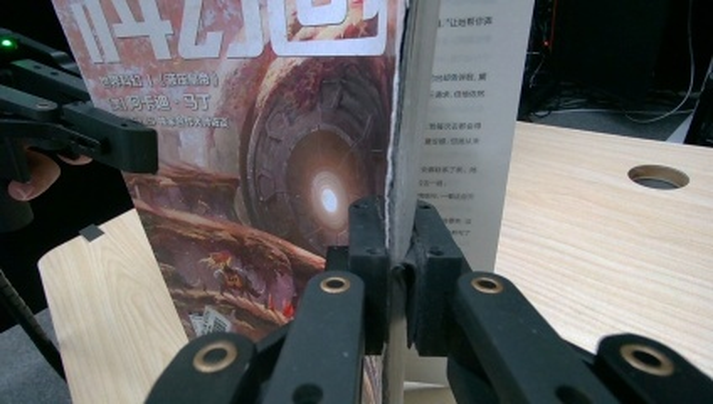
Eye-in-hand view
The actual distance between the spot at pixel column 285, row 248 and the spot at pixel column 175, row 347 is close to 8in.
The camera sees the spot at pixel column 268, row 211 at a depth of 7in.
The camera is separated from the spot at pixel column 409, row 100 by 3in.
